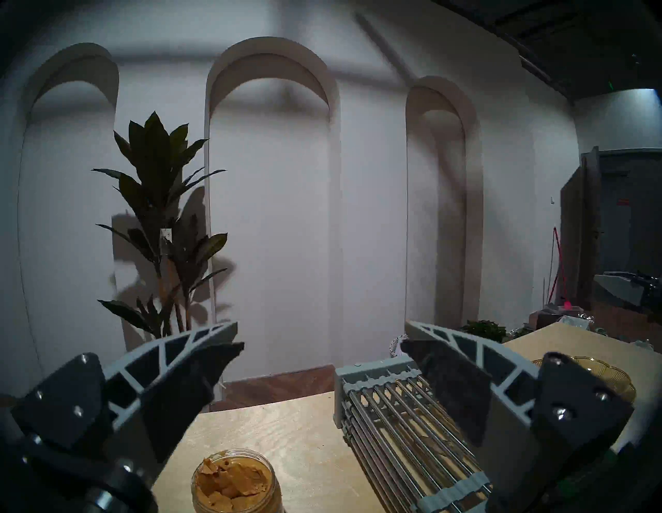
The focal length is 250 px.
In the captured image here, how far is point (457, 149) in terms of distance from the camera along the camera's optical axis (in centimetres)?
207.7

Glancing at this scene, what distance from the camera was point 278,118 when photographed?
1574 millimetres

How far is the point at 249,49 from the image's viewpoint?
1.390m

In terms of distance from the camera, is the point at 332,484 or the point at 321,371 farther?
the point at 321,371

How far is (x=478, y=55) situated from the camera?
73.48 inches

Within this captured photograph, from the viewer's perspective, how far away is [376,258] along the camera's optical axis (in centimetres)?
170.0

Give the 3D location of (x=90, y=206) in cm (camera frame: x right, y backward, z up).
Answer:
(-135.8, -124.0, 27.4)

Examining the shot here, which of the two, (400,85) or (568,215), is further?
(568,215)

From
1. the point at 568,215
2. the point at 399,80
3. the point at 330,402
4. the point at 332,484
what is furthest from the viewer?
the point at 568,215

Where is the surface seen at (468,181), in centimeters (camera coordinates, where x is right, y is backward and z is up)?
(125.8, -210.0, 63.8)

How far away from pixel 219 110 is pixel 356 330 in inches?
66.15

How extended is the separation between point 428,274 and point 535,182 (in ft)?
6.205

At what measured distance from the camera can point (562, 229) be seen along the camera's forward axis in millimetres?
2826

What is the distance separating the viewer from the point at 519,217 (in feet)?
7.047

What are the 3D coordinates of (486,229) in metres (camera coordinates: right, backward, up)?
(1.355, -2.003, 0.212)

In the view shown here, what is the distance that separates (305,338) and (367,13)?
2.366 meters

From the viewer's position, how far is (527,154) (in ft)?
7.060

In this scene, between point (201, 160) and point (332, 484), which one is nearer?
point (332, 484)

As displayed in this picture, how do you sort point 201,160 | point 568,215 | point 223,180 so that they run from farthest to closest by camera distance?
point 568,215 > point 223,180 > point 201,160

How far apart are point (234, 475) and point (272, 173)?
1604 millimetres

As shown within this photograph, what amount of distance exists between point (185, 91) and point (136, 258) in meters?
0.928

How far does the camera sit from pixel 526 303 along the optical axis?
7.514ft

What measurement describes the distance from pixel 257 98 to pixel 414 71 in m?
1.140
